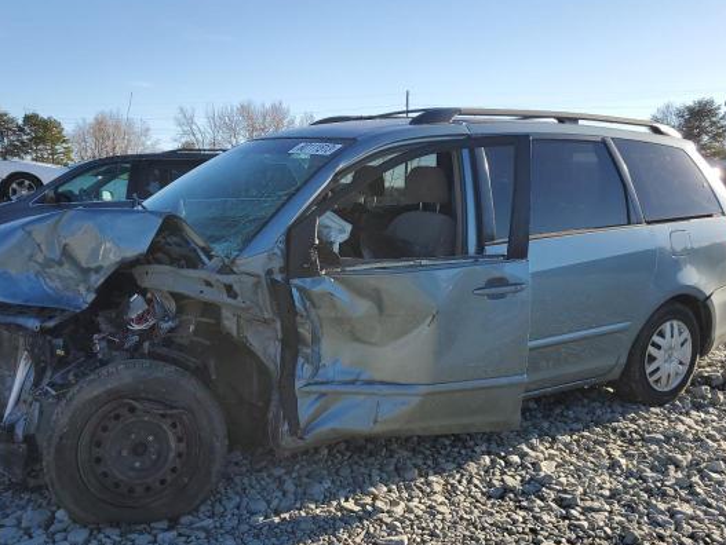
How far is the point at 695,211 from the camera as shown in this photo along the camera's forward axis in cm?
514

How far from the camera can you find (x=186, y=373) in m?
3.25

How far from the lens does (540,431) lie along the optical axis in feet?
14.9

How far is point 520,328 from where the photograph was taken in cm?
382

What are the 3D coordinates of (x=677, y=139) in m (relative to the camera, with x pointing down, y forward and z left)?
(-0.97, 5.36, -2.30)

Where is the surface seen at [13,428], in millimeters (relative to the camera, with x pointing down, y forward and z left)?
(700, 3155, 1568)

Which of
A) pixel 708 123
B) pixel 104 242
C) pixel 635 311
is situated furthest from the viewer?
pixel 708 123

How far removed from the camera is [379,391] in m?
3.50

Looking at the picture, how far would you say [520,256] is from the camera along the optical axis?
390 centimetres

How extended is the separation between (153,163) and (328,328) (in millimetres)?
7220

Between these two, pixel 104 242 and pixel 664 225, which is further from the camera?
pixel 664 225

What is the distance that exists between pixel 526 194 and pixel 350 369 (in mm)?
1426

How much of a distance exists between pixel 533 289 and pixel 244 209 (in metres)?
1.65

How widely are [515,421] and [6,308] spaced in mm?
2634

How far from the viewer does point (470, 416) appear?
3.76 m

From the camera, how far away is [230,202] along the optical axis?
12.8ft

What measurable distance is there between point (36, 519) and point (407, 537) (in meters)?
1.68

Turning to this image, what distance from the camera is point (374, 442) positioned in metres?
4.19

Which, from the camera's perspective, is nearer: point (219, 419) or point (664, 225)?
point (219, 419)

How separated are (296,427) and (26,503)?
4.40 ft

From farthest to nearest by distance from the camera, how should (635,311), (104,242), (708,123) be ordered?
(708,123) > (635,311) > (104,242)

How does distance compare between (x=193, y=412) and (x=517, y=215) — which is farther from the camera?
(x=517, y=215)

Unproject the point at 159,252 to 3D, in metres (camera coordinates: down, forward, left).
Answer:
(-0.09, 3.38, 0.97)
